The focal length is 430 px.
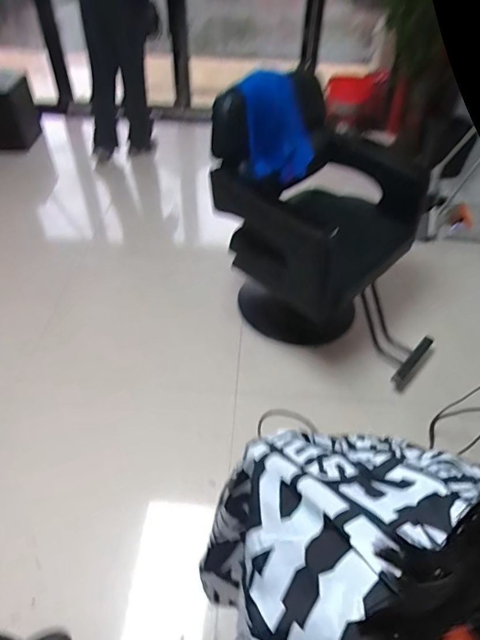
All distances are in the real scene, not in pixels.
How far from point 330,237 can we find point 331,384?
1.973 ft

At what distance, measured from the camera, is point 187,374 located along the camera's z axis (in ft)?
5.19

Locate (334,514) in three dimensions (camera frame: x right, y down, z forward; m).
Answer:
(0.084, 0.171, 0.383)

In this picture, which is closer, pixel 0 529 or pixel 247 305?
pixel 0 529

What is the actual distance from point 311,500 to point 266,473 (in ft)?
0.26

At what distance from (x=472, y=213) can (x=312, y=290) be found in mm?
1247

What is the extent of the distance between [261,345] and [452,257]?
1231 mm

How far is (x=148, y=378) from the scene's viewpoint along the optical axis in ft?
5.18

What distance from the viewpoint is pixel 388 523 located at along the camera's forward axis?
359 millimetres

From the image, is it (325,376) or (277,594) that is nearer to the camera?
(277,594)

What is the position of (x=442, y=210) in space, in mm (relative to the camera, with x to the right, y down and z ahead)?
(1023, -555, 2192)

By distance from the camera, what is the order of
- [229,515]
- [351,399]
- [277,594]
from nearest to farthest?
[277,594]
[229,515]
[351,399]

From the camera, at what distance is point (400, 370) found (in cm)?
154.3

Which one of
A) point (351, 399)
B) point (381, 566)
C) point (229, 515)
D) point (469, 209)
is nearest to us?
point (381, 566)

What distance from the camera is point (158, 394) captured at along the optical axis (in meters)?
1.54

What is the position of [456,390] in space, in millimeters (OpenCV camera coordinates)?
(732, 237, 1468)

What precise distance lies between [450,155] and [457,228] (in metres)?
0.40

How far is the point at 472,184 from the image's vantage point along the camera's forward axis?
2091mm

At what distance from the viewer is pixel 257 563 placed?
16.47 inches

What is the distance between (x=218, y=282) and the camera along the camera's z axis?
6.062ft

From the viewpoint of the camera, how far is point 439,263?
2241mm

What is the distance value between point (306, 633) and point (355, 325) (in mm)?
1431
